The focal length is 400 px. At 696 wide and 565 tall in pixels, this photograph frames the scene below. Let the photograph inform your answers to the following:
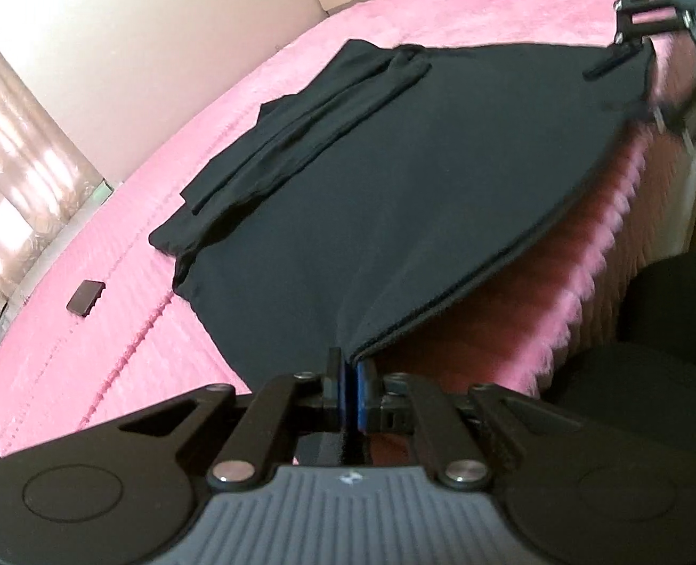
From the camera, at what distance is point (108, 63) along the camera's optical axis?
45.64 inches

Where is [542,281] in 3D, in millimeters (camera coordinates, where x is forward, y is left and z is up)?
(229, -120, 0)

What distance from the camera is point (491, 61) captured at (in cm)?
42.0

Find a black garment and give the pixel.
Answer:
[412,161]

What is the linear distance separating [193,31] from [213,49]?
0.123 meters

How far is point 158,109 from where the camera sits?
1.349 metres

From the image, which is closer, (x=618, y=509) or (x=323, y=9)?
(x=618, y=509)

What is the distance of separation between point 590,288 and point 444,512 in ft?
0.694

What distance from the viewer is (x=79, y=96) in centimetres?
114.4

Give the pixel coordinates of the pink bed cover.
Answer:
(107, 326)

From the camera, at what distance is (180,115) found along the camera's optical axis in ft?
4.602

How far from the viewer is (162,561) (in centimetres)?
4.3

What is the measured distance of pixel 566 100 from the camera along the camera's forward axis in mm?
303

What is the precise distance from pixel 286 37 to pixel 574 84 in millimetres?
1605

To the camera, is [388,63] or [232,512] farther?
[388,63]

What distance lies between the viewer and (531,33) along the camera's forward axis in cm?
43.4

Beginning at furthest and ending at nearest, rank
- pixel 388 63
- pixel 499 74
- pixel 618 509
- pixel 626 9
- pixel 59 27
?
pixel 59 27
pixel 388 63
pixel 499 74
pixel 626 9
pixel 618 509

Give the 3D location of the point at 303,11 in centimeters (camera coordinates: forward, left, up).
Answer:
(154.9, 21.4, 124.7)

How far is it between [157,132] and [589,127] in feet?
5.026
